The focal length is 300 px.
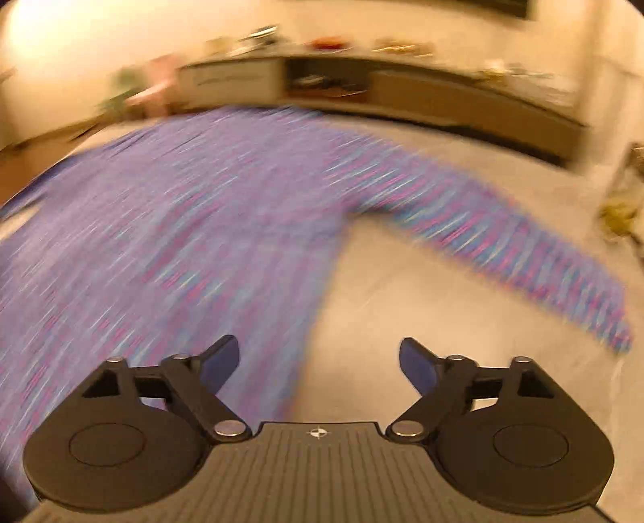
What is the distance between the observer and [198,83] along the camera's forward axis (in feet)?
4.620

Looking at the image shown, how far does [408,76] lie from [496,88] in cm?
43.1

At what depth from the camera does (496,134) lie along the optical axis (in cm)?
121.9

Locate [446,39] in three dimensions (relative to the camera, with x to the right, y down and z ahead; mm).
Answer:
(702, -1255, 1185)

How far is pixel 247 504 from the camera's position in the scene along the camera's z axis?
0.135ft

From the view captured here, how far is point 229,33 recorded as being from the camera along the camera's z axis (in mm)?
1422

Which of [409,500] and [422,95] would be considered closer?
[409,500]

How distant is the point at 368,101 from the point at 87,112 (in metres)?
2.614

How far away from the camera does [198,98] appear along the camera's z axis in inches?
58.63

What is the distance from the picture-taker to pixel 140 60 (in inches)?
63.04

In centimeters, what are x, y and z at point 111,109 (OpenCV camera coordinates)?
(-159.6, -123.6, 168.7)

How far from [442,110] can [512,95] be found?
378 mm

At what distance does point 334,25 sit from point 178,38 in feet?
3.579

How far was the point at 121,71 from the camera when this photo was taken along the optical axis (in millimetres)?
1665

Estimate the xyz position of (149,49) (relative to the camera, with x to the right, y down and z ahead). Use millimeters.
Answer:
(-1247, -1624, 1528)

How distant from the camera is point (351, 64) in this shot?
4.380 ft

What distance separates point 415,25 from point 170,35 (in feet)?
5.291

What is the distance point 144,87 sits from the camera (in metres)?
1.782

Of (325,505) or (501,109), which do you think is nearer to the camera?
(325,505)

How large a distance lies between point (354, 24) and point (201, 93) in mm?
970
